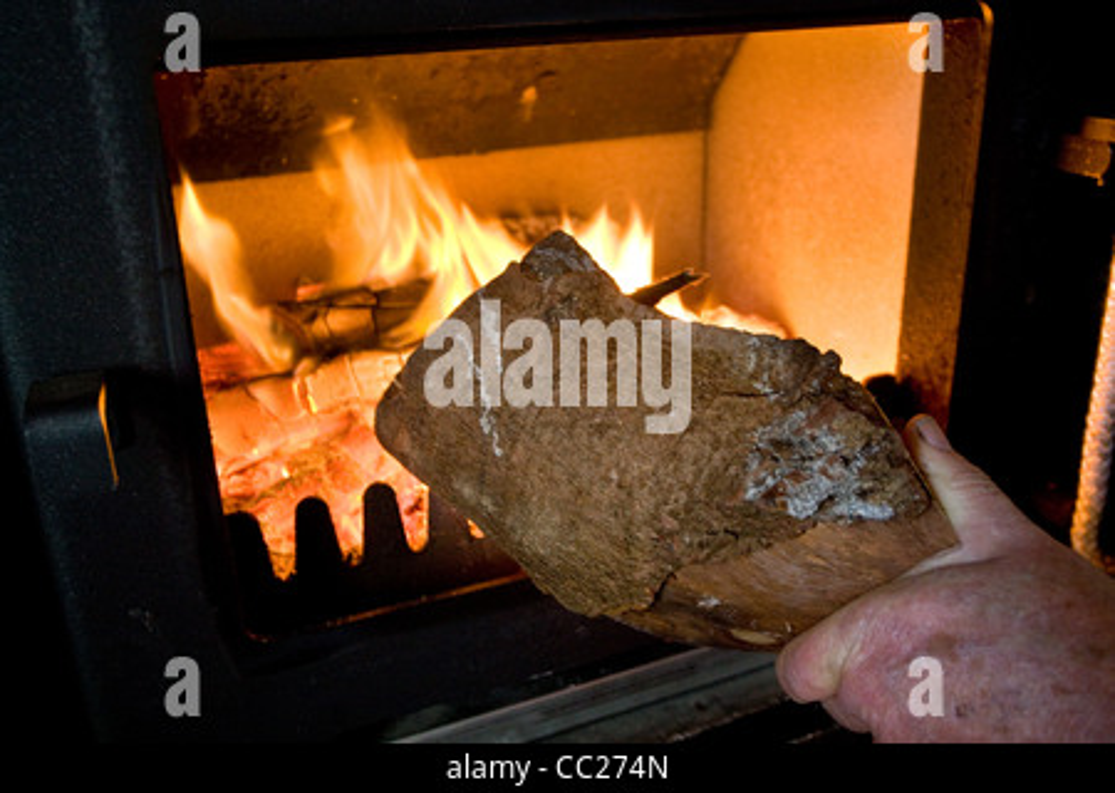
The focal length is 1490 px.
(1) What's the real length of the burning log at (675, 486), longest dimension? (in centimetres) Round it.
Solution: 24 cm
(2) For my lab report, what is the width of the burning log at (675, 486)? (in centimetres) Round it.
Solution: 13 cm
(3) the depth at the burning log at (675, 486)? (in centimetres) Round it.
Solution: 63 cm
